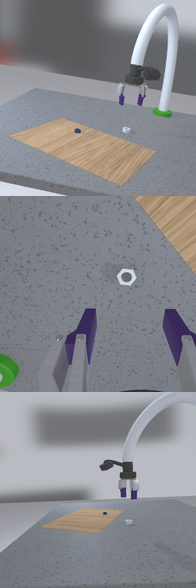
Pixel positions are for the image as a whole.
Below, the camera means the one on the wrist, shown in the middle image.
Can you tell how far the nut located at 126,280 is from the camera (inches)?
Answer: About 9.3 inches
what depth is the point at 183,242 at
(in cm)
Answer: About 20.0 centimeters
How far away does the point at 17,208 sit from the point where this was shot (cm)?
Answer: About 21.4 centimeters
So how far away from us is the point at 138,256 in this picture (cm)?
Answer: About 22.1 centimeters
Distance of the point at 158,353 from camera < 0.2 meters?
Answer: No
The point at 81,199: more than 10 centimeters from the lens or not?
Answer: Yes
